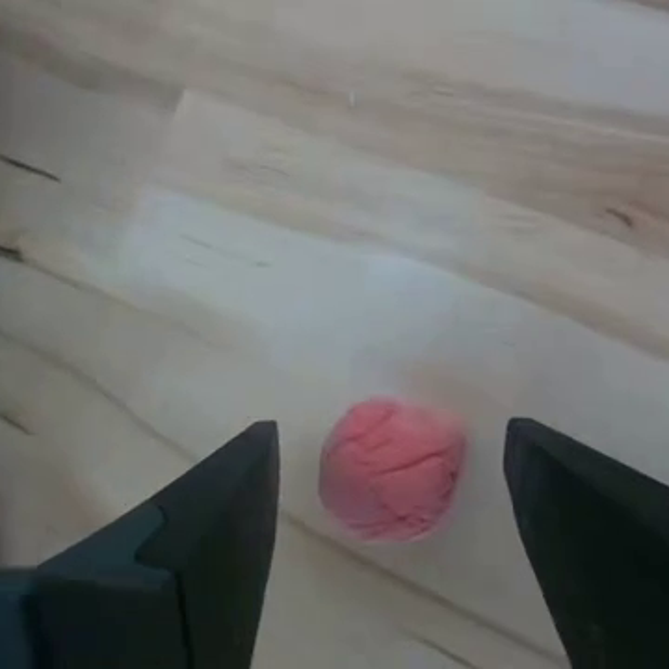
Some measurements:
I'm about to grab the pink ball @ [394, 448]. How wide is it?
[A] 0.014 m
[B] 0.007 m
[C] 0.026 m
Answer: [C] 0.026 m
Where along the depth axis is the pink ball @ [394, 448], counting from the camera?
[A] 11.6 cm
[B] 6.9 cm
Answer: [A] 11.6 cm
